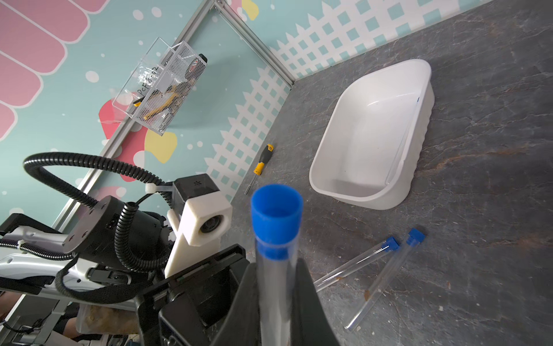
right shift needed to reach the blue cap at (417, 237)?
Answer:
yes
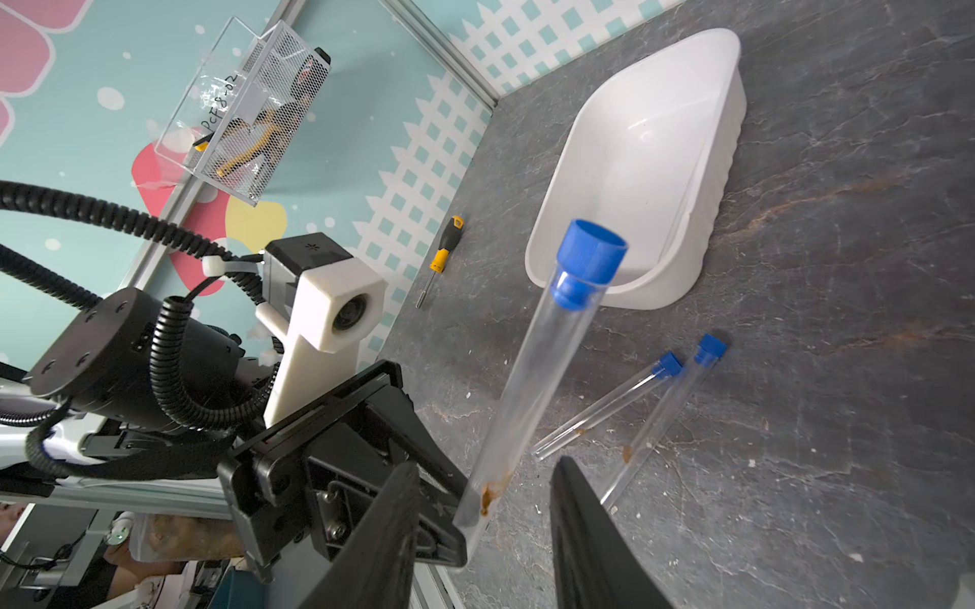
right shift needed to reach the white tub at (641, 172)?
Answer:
yes
